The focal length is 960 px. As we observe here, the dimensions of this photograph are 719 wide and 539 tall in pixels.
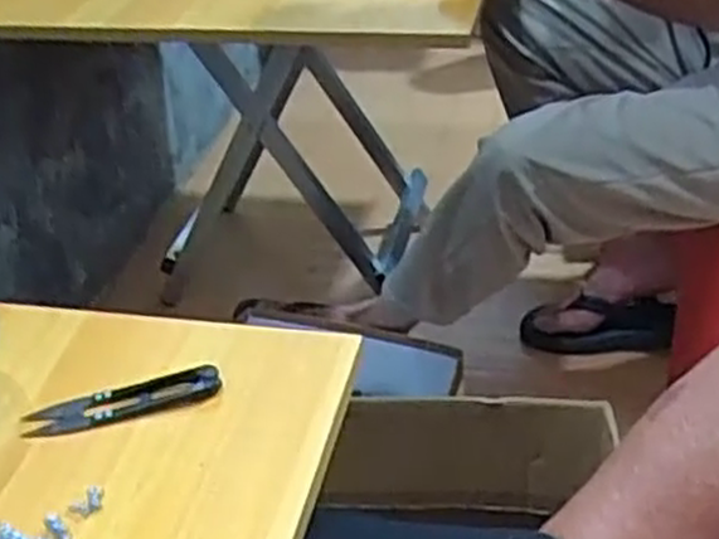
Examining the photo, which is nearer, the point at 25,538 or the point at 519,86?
the point at 25,538

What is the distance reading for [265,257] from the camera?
1376 mm

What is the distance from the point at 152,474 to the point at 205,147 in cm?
123.5

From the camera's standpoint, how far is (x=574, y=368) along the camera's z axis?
4.050 feet

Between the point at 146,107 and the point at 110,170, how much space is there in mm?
122

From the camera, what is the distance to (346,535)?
0.458 m

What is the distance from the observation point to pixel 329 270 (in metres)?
1.371

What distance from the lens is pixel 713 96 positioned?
0.924m

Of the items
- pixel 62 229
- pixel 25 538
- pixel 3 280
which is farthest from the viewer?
pixel 62 229

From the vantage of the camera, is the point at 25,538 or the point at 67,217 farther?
the point at 67,217

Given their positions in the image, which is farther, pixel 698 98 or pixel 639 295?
pixel 639 295

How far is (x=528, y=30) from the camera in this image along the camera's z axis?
112.0 cm

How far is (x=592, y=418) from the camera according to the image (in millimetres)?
851

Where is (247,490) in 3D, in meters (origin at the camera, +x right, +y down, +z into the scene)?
(-0.053, 0.105, 0.455)

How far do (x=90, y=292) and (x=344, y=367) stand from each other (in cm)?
85.7

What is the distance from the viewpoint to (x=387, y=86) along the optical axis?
1.783 meters

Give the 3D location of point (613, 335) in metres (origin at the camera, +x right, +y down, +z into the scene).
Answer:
(0.327, 0.085, 1.240)

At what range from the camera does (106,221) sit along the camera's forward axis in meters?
1.352

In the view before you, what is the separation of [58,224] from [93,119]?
0.556ft

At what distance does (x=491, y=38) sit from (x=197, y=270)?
1.687ft

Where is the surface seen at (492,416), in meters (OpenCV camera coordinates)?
(0.119, 0.130, 0.855)

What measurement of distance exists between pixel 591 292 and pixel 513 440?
42.8cm

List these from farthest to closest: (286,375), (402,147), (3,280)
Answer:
(402,147) > (3,280) > (286,375)
